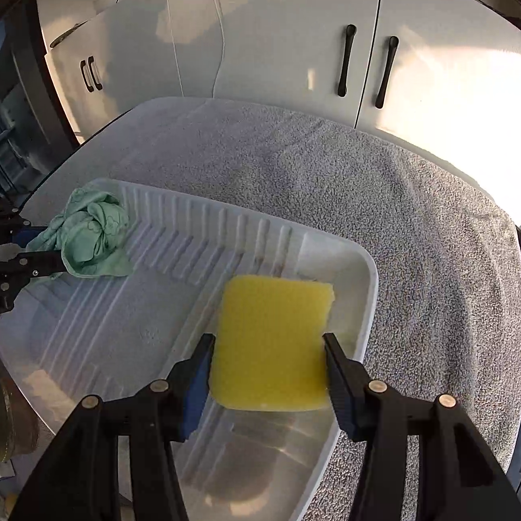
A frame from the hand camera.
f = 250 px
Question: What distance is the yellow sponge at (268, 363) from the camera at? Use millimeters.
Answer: It's about 101 mm away.

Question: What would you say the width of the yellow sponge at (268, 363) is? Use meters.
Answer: Best guess: 0.048 m.

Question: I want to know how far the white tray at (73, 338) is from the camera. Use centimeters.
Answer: 14.6 cm or so.

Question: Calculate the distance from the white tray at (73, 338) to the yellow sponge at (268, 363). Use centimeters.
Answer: Close to 16.1 cm.

